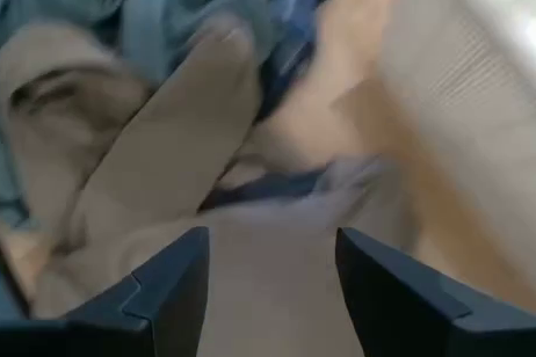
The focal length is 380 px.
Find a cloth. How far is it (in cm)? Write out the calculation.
Pixel: (102, 154)
Edge pixels: (10, 141), (255, 111)
Size in the image = √((255 - 10)² + (141 - 111)²) = 247 px
Physical size ≈ 23.2 cm
Depth = focal length × physical size / size in the image = 380 × 23.2 / 247 = 35.7 cm
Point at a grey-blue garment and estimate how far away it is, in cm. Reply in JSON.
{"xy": [144, 6], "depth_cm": 35.2}
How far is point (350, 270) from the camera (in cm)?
9.5
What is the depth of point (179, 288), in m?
0.072
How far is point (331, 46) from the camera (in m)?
0.403
